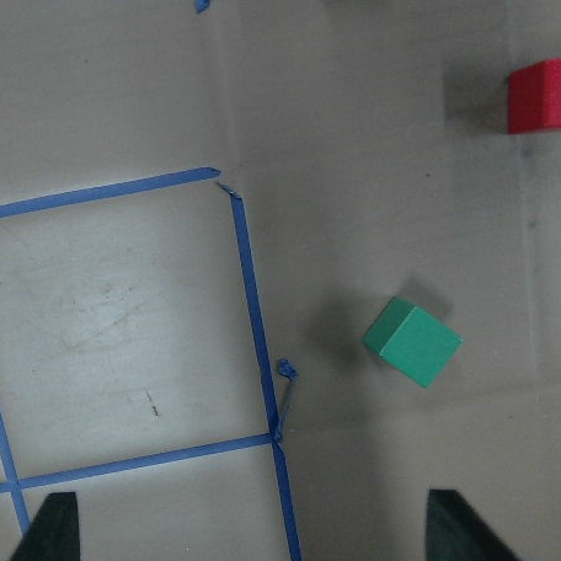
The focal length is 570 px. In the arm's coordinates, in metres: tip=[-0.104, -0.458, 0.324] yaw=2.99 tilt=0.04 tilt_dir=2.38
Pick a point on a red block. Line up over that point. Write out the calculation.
Red block: pixel (555, 92)
Spot straight below the gripper: (216, 312)
Gap right in the picture ≈ 0.251 m
Gap up in the picture ≈ 0.166 m
Picture right, in the arm's axes = (cos(yaw), sin(yaw)) = (cos(2.99), sin(2.99)) = (-0.989, 0.151)
Picture up, in the arm's axes = (-sin(yaw), cos(yaw)) = (-0.151, -0.989)
Move = gap right × picture right + gap up × picture up = 0.251 × (-0.989, 0.151) + 0.166 × (-0.151, -0.989) = (-0.273, -0.126) m
Target = tip + move = (-0.104, -0.458) + (-0.273, -0.126) = (-0.377, -0.584) m
Distance to move = √((-0.273)² + (-0.126)²) = 0.301 m
Lined up already (within 0.02 m)? 0.301 ≥ 0.02, so no
